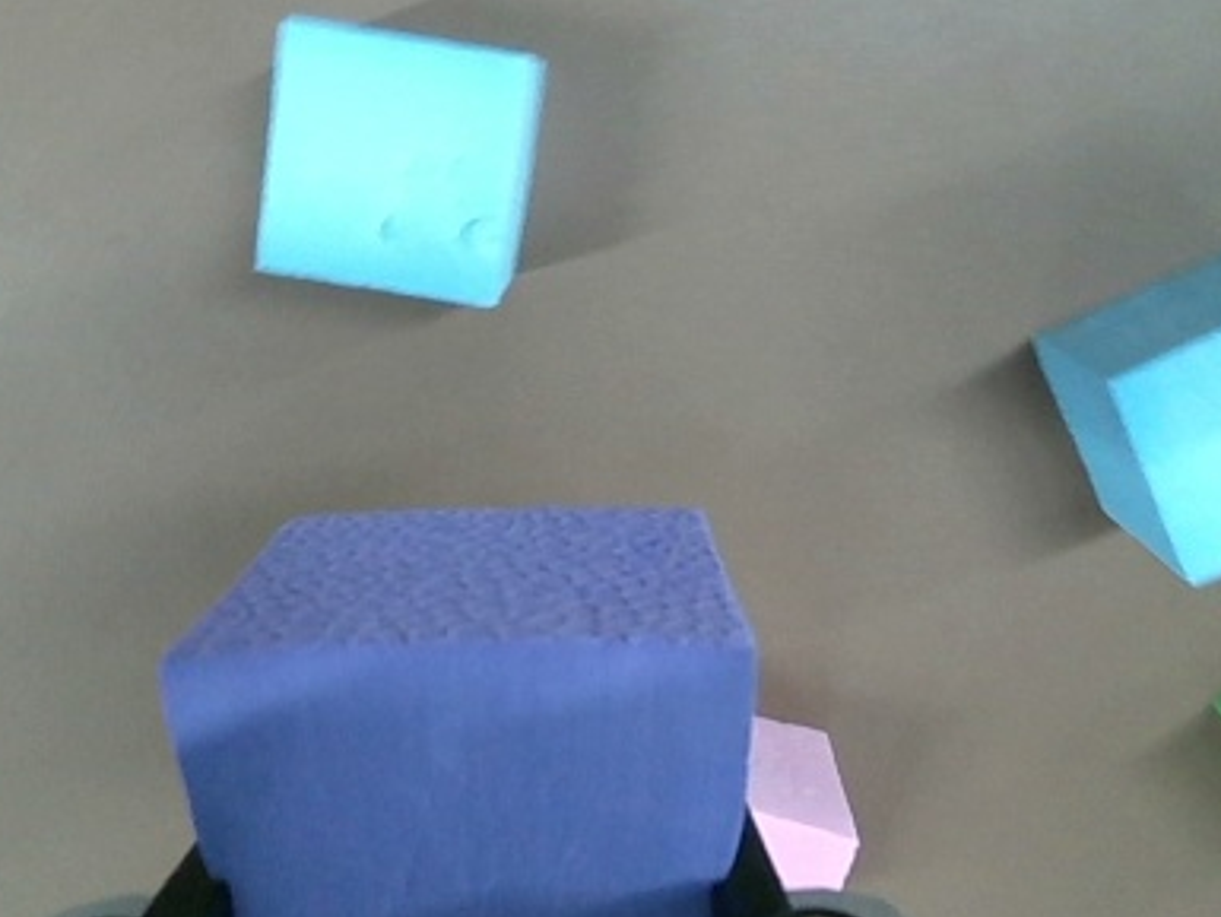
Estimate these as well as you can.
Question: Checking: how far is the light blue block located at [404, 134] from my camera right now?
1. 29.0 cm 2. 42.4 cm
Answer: 1

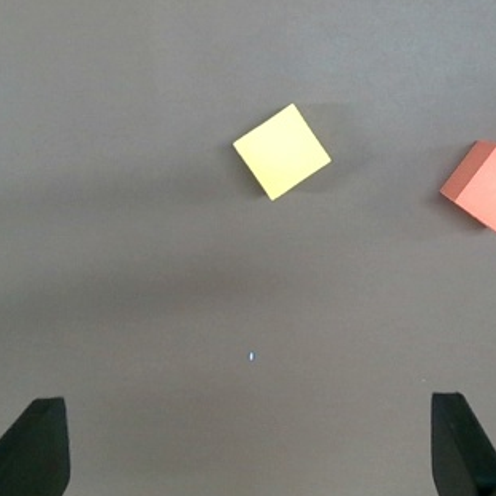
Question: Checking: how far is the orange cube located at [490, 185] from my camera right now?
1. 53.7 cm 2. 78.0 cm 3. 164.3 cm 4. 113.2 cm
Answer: 1

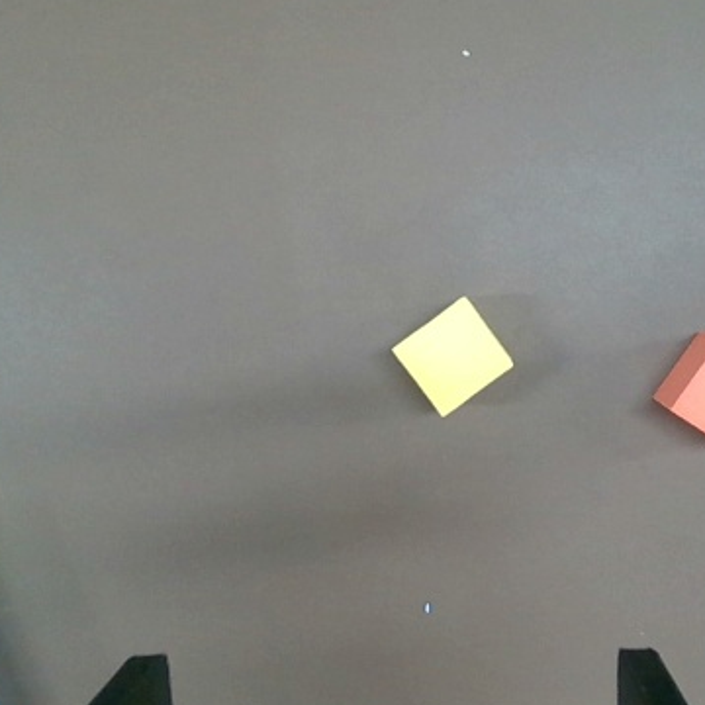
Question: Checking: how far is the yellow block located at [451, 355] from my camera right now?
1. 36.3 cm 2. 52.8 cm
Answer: 2

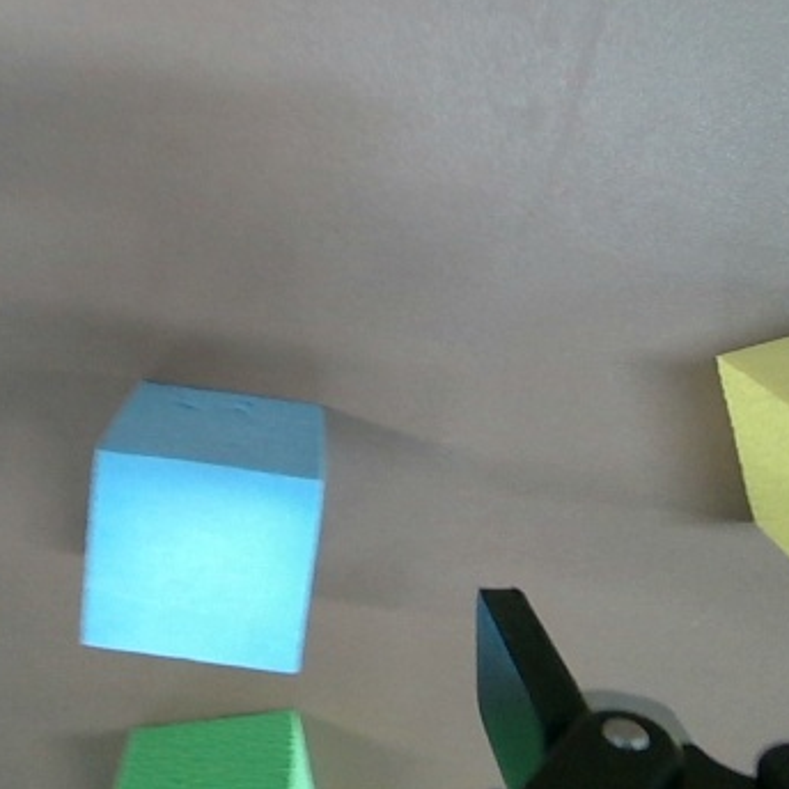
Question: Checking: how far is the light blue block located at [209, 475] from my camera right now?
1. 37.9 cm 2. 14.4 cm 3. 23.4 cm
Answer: 3

